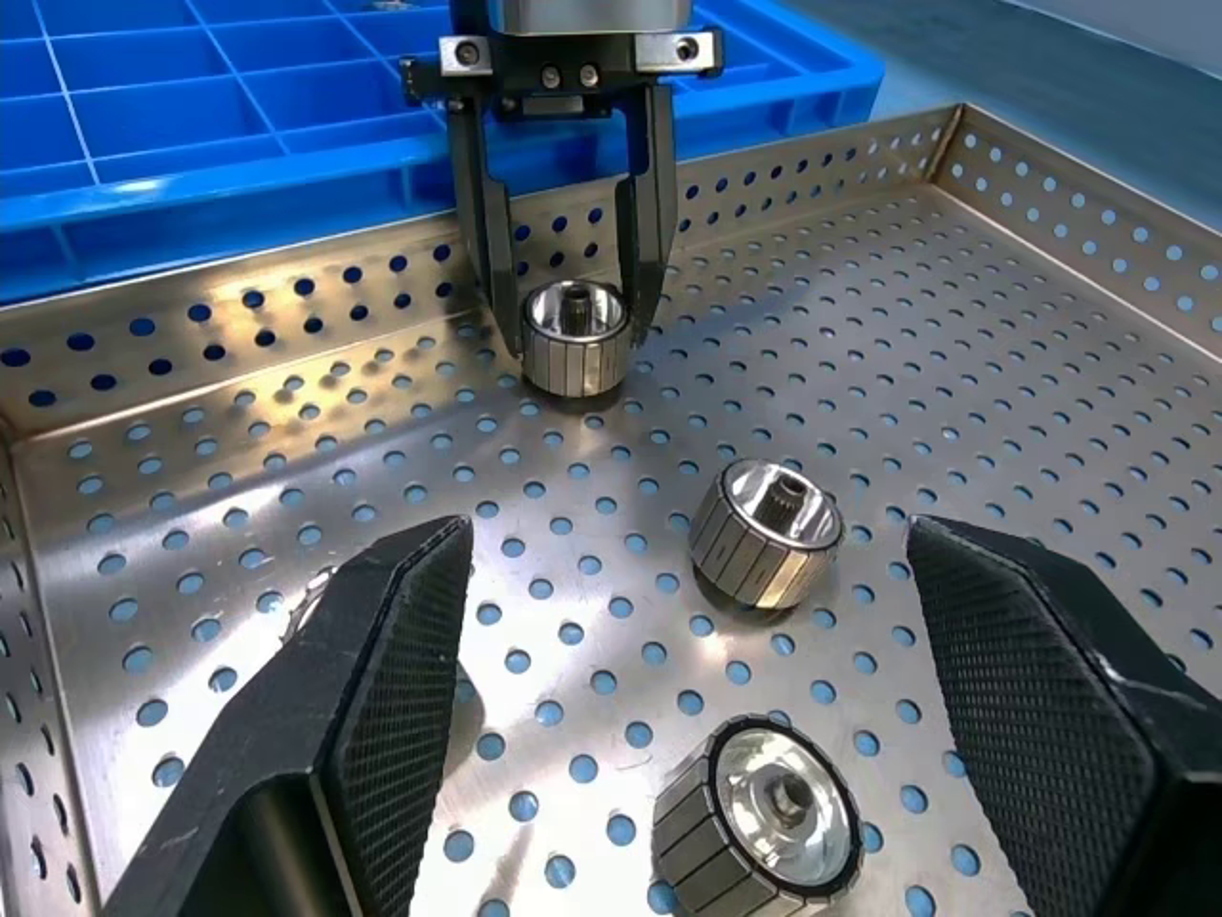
<question>what depth is the metal roller at (766, 530) at
In centimetres, please. Format: JSON</question>
<answer>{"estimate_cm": 18.4}</answer>
<question>How wide is the metal roller at (766, 530) from the gripper's point of view (centimetres)? Format: JSON</question>
<answer>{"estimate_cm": 3.5}</answer>
